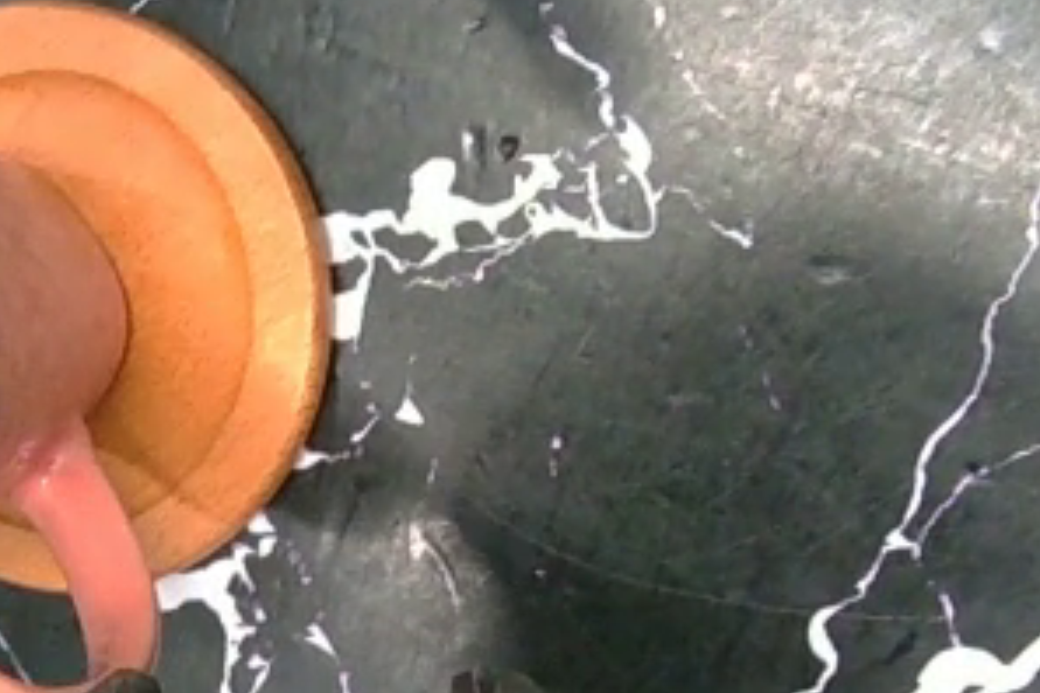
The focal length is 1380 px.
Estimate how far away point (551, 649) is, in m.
0.204
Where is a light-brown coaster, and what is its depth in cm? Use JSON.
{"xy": [190, 190], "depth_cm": 19.9}
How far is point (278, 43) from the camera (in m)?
0.198
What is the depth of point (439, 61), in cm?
19.1
